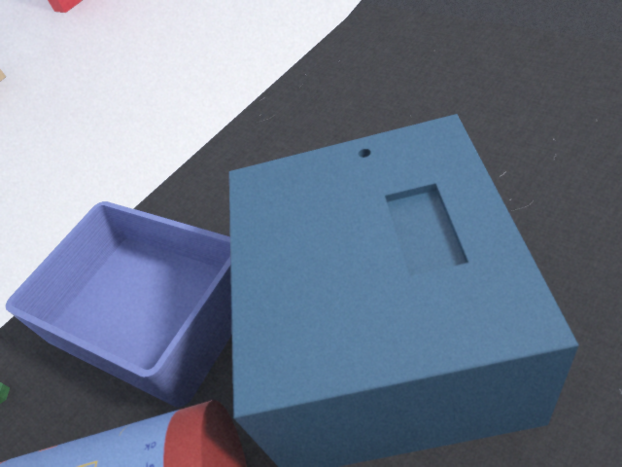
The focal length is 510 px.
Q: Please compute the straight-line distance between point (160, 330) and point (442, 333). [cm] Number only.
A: 18.4
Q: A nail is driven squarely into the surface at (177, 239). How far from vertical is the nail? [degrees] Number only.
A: 90
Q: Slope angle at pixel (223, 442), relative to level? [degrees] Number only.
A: 90
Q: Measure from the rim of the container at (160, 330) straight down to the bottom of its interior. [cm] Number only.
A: 3.5
